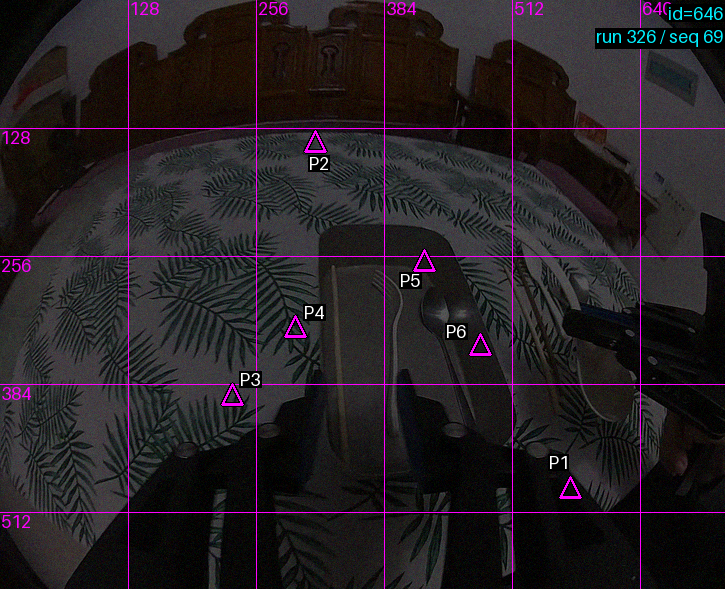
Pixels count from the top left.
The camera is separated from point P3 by 195 mm.
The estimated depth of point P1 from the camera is 45 mm.
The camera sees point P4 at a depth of 244 mm.
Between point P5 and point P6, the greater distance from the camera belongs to point P5.
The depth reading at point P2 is 557 mm.
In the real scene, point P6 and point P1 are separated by 163 mm, point to point.
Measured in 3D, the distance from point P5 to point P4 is 150 mm.
